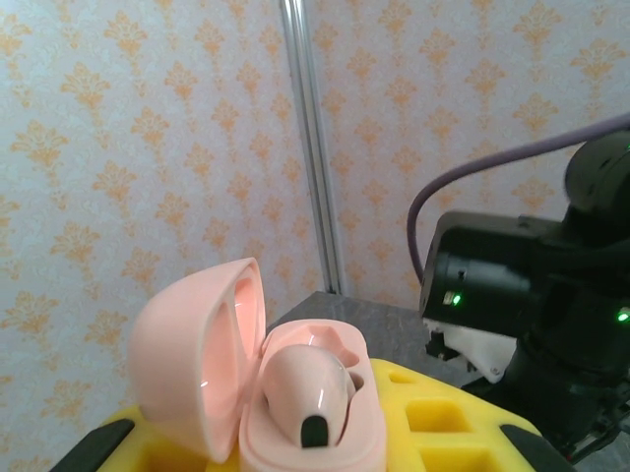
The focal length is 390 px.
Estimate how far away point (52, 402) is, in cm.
47.8
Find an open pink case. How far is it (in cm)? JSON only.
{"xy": [197, 365], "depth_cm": 5.3}
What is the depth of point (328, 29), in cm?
72.8
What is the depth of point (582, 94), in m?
0.54
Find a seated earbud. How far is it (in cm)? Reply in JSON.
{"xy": [306, 393], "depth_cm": 5.7}
